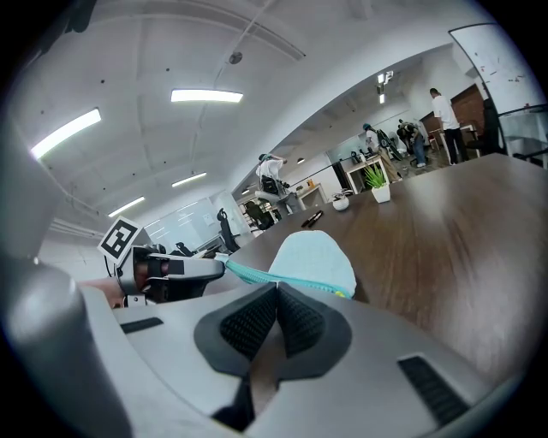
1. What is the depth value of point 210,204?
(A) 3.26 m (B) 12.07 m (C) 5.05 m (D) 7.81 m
C
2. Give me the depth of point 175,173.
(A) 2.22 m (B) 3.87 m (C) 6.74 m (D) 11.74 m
B
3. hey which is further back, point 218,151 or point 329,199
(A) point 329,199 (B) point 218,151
B
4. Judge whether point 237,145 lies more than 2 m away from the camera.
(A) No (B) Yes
B
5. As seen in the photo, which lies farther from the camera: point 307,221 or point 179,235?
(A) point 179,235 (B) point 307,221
A
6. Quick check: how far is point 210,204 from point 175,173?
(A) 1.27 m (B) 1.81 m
B
